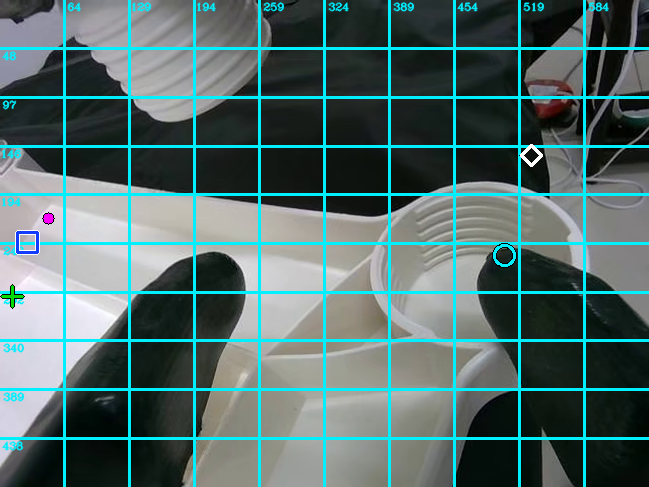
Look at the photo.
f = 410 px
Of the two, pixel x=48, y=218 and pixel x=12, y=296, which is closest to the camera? Pixel x=12, y=296 is in front.
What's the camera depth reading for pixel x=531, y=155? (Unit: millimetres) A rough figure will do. Its depth is about 211mm.
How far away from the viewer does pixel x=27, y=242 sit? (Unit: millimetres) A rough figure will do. 286mm or so.
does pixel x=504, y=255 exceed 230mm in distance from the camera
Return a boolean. False
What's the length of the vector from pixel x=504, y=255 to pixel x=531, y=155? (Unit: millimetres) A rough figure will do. Somewhere around 142mm.
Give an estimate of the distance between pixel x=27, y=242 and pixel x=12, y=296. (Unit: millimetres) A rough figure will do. Approximately 49mm.
